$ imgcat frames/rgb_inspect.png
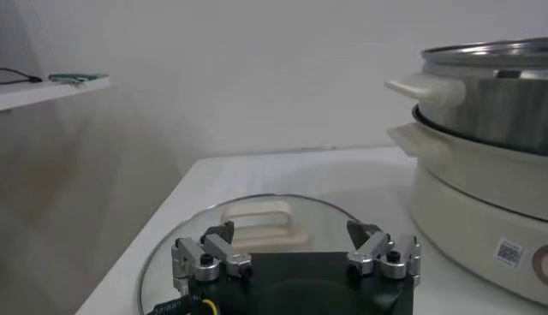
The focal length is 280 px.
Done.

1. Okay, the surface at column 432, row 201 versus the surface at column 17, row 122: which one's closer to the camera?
The surface at column 432, row 201.
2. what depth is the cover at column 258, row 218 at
323 millimeters.
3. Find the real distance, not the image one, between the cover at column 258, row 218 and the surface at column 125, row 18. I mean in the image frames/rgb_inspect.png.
521 millimeters.
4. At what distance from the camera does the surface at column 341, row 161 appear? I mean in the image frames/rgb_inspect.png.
599 millimeters.
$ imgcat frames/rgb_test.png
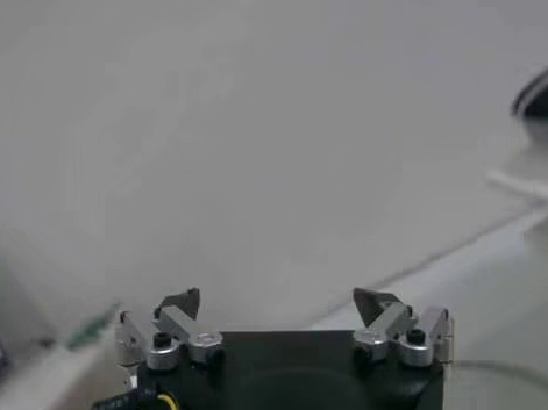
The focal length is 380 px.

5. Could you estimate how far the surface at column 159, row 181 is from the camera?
604 millimeters.
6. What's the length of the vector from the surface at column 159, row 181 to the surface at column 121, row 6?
262 millimeters.
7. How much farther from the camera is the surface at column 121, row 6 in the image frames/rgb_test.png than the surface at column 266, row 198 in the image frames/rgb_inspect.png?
72 millimeters.
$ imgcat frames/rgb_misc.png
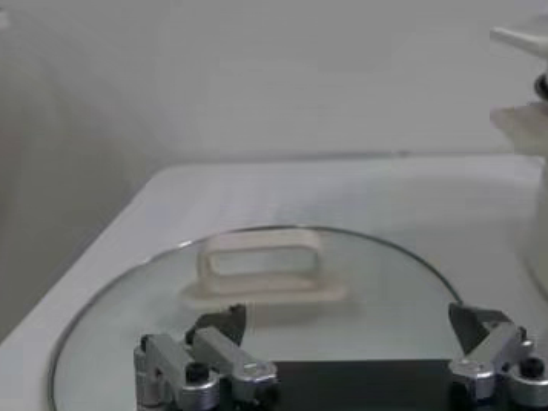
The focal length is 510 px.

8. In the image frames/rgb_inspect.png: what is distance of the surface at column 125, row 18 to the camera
570 millimeters.
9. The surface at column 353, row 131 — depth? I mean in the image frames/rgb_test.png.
577 millimeters.
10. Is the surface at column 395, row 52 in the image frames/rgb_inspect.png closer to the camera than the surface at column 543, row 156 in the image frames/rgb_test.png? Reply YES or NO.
NO.
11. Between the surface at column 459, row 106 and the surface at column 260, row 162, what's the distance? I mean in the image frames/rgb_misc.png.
273 millimeters.
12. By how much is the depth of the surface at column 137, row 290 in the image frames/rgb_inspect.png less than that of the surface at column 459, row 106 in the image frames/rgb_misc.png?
314 millimeters.
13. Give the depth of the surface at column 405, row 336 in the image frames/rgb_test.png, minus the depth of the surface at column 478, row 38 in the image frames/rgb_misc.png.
-425 millimeters.
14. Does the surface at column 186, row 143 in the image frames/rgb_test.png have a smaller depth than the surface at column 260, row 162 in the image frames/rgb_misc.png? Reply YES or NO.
YES.
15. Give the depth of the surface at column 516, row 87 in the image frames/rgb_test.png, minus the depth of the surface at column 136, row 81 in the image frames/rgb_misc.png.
-110 millimeters.
